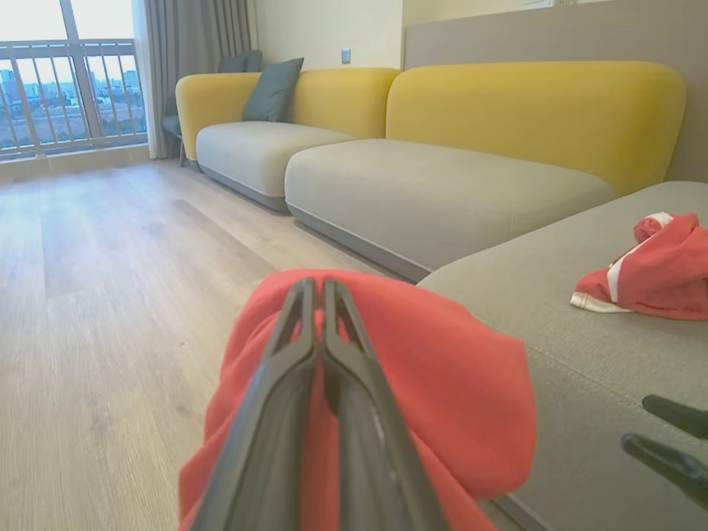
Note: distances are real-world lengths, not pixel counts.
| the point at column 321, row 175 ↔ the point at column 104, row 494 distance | 4 ft |
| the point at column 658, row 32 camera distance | 4 ft |
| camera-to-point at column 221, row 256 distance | 5 ft |
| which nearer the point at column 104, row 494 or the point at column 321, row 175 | the point at column 104, row 494 |
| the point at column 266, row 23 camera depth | 11 ft |
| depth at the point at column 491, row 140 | 5 ft |
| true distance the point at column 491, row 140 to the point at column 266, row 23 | 9 ft |
